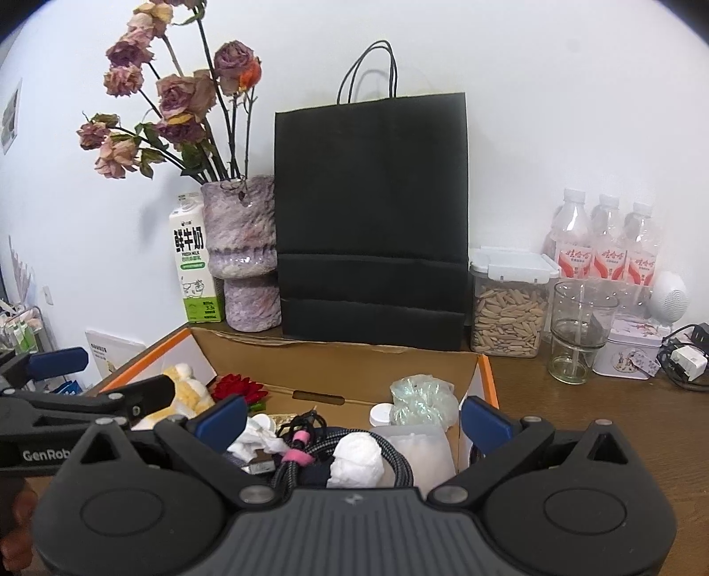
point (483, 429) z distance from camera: 11 cm
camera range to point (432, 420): 25 cm
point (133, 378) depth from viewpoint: 27 cm
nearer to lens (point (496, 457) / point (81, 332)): point (496, 457)
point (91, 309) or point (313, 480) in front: point (313, 480)
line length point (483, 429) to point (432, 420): 15 cm
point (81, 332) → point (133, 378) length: 109 cm
